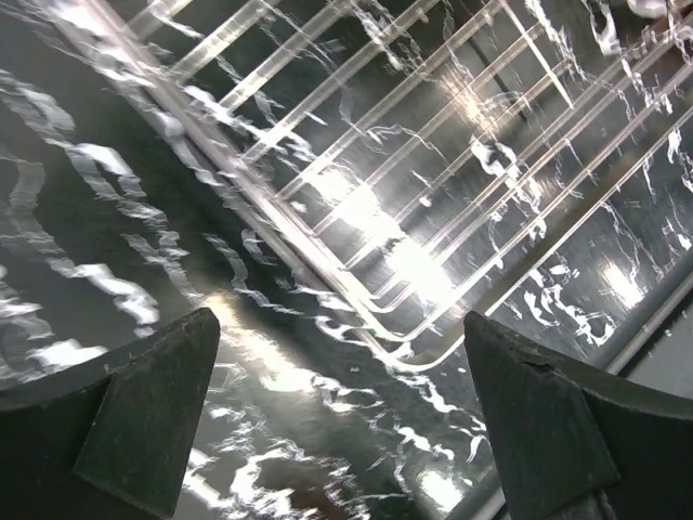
Q: What's the as-the-crow-flies distance from the surface at [103, 36] to the surface at [466, 54]?
A: About 9.2in.
Q: Let me know the depth of the surface at [569, 402].
A: About 3.2in.
Q: For this image, determine the depth of the surface at [285, 456].
A: About 12.0in.
